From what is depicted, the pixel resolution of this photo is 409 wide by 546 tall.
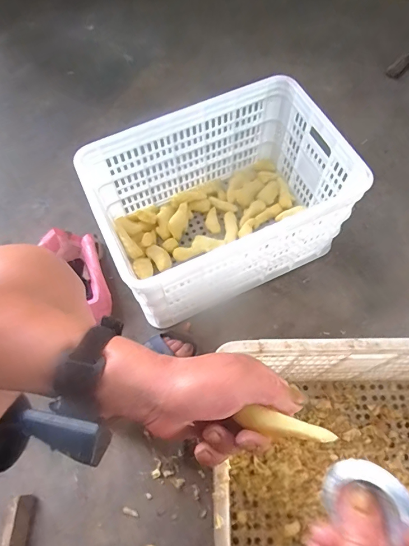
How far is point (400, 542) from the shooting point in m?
0.245

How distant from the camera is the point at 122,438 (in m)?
0.764

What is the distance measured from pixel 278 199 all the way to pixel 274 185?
0.126ft

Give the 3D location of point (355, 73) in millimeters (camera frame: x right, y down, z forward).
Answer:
(461, -610, 1129)

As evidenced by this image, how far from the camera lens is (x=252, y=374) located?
0.304m

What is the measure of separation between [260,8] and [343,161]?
0.826m

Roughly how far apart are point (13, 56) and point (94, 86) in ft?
0.751

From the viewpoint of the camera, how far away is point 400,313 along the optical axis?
863 mm

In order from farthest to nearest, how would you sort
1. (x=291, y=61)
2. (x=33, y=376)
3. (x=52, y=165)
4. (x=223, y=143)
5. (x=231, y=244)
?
(x=291, y=61)
(x=52, y=165)
(x=223, y=143)
(x=231, y=244)
(x=33, y=376)

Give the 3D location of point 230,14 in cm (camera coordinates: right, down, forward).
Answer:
(8.2, -81.5, 116.9)

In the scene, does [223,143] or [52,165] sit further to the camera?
[52,165]

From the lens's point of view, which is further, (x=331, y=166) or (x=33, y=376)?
(x=331, y=166)

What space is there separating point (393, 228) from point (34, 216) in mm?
937

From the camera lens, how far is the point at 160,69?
1136 mm

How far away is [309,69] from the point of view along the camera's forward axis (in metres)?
1.147

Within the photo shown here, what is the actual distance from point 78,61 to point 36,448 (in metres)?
1.016

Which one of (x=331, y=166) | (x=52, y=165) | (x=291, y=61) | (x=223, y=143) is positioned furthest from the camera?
(x=291, y=61)

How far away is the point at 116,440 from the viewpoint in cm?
75.6

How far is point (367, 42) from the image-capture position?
117.2 centimetres

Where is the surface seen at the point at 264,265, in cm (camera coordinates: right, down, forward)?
(13.1, -1.7, 81.1)

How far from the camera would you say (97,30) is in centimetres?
111.2

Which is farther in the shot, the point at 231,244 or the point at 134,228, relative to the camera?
the point at 134,228

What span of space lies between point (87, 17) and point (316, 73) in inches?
27.91
